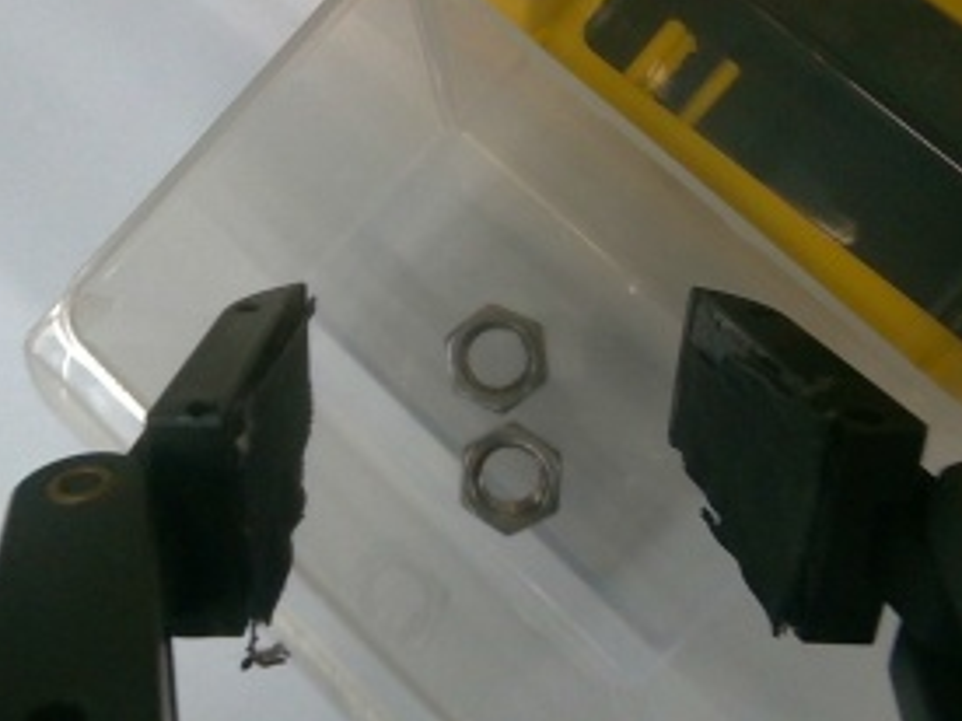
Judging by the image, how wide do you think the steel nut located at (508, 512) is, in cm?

2.0 cm

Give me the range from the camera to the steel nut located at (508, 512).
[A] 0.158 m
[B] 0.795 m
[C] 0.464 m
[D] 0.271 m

[A] 0.158 m

